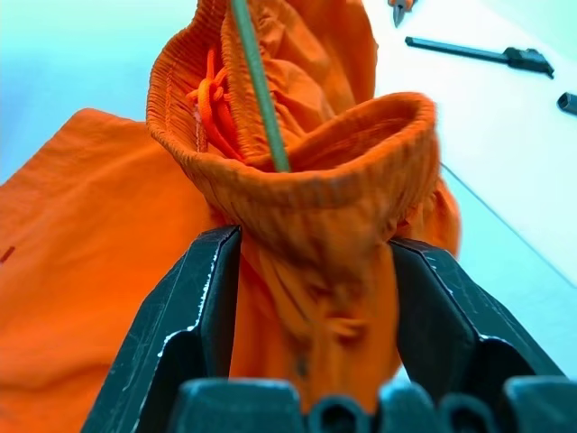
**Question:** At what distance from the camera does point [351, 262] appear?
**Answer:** Approximately 8.1cm.

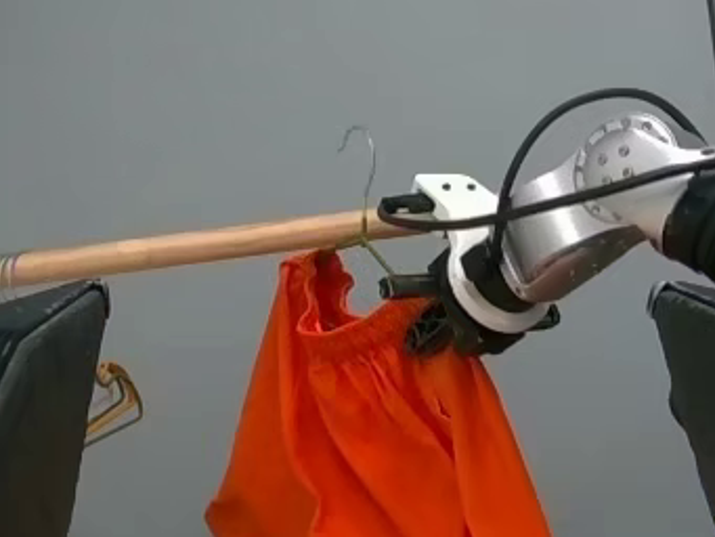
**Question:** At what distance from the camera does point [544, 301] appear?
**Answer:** Approximately 47.8cm.

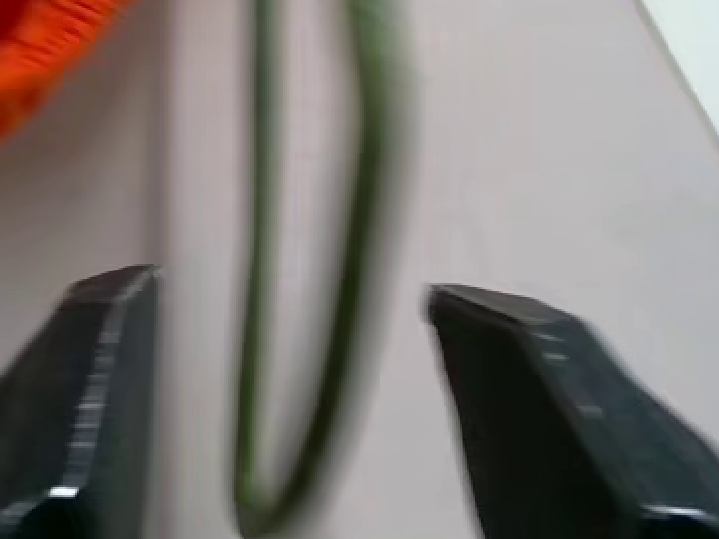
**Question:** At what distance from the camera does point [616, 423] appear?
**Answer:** Approximately 7.0cm.

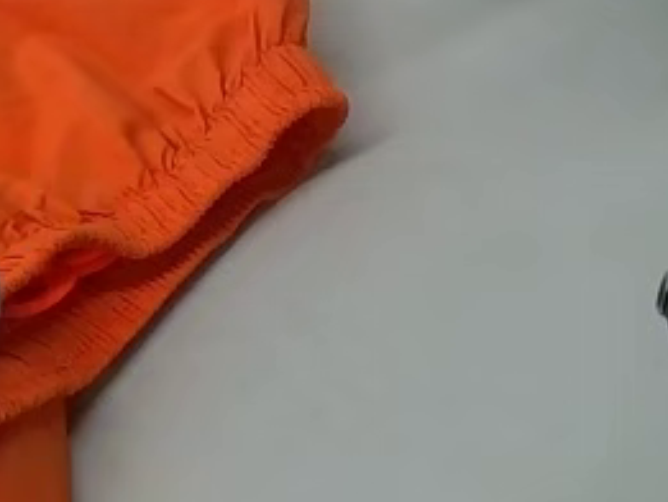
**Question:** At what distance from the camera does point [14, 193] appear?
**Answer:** Approximately 26.5cm.

